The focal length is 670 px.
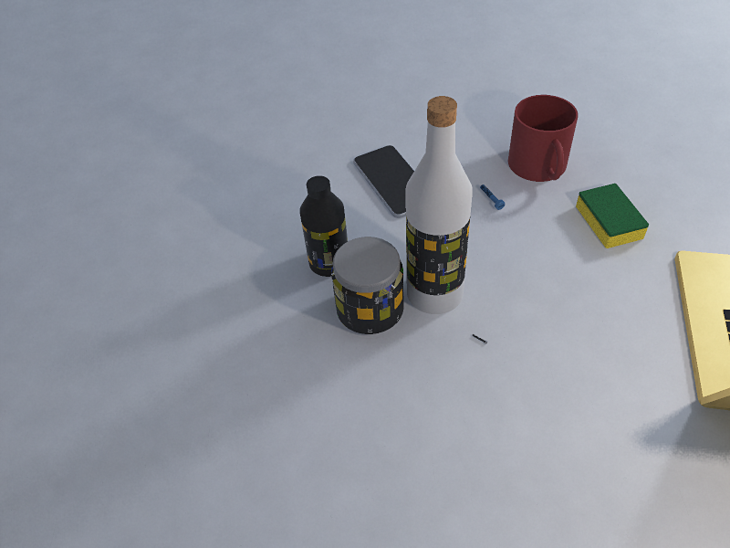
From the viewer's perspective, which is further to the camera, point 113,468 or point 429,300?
point 429,300

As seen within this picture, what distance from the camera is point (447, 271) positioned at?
814mm

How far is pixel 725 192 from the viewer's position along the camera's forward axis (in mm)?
994

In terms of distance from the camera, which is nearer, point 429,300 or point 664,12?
point 429,300

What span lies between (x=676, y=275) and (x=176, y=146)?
81.1cm

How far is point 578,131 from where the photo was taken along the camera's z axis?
3.630 ft

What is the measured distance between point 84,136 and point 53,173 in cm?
10.1

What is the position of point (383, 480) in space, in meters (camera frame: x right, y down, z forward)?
(0.021, 0.228, 0.733)

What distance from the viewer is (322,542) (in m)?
0.694

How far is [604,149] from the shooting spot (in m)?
1.073

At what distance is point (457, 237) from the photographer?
775 millimetres

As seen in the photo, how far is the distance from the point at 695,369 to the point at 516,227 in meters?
0.308

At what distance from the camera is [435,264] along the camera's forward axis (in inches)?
31.56

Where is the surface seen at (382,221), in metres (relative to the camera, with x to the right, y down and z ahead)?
(0.027, -0.078, 0.994)

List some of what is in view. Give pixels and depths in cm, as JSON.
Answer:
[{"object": "phone", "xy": [387, 176], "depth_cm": 104.6}, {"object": "bottle", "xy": [438, 216], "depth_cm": 74.1}, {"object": "mug", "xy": [539, 146], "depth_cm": 98.2}, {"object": "sponge", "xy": [611, 216], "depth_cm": 93.4}]

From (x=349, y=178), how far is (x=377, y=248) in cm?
26.9

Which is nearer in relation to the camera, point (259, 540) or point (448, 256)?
point (259, 540)

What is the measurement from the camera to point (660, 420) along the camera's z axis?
76.1 centimetres
